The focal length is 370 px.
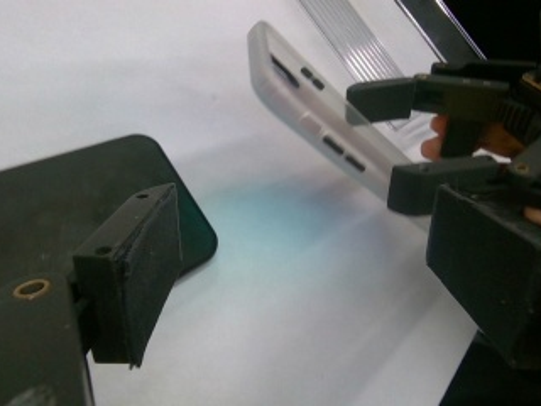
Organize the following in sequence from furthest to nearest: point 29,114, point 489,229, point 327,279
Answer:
point 327,279 → point 29,114 → point 489,229

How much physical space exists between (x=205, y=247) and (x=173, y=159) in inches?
2.28

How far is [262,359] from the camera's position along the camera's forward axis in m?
0.187

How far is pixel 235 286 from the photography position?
197 millimetres

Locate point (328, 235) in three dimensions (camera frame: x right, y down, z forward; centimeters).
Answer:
(3.9, 2.2, 25.0)

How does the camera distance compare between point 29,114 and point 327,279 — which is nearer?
point 29,114

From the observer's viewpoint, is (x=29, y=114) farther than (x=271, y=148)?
No

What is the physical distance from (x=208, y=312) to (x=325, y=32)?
298 millimetres

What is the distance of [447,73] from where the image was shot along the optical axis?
220 millimetres

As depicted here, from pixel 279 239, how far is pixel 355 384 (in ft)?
0.310

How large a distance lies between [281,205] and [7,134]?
0.151m

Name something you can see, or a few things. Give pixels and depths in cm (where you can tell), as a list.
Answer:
- held case [306, 102]
- phone [36, 210]: 15.1 cm

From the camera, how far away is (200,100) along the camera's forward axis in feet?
0.788

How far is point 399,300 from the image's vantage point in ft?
0.854

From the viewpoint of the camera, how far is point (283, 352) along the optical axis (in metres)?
0.195

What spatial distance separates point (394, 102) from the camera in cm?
21.3

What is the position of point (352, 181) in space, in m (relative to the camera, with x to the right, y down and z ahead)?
(0.064, -0.017, 0.289)

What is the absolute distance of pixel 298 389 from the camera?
0.191 m
